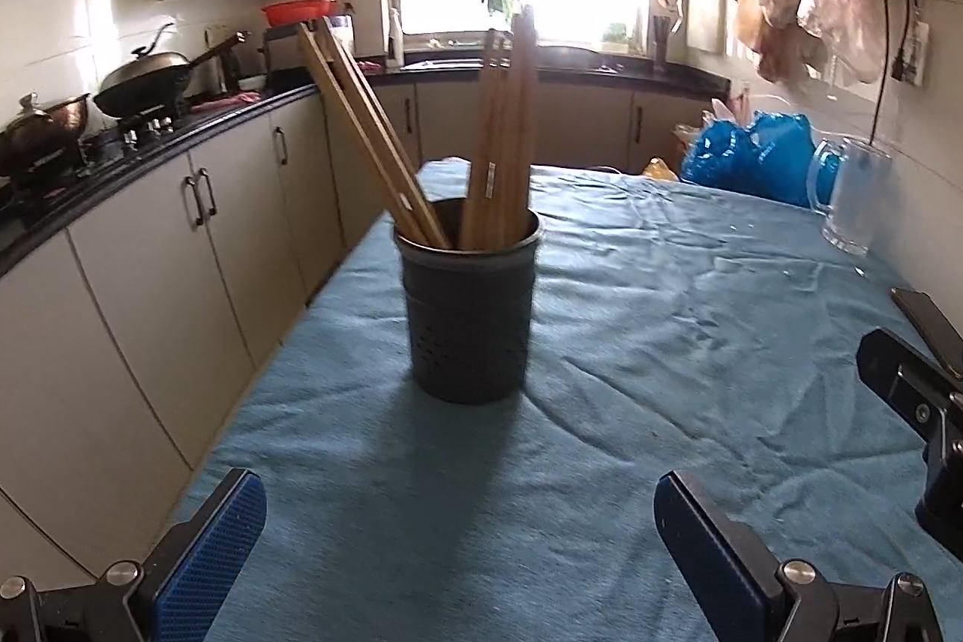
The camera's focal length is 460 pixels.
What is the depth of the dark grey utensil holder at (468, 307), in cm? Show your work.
Real span ≈ 6.9 cm
Opposite edges: (406, 317), (533, 305)
Apparent span = sqrt((533 - 406)^2 + (317 - 305)^2) = 128 px
Depth = focal length * real span / apparent span = 460 * 6.9 / 128 = 24.8 cm
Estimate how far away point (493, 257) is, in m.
0.215
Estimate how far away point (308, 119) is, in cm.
139.2
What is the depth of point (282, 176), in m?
1.297
